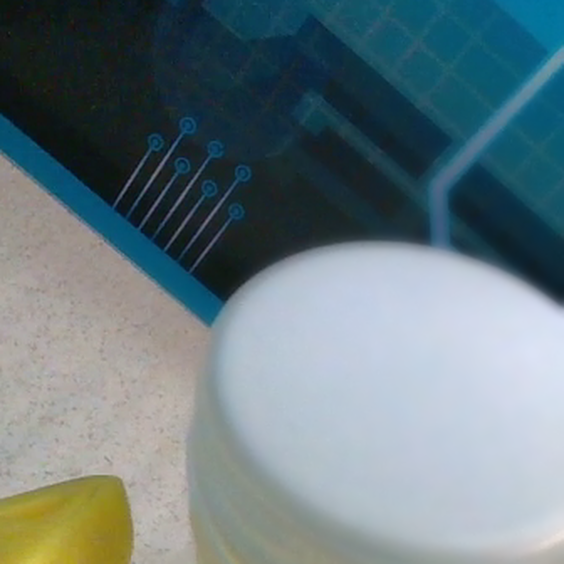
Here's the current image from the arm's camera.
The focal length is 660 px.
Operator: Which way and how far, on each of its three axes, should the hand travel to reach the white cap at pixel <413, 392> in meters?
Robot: right by 0.005; up by 0.037; back by 0.021
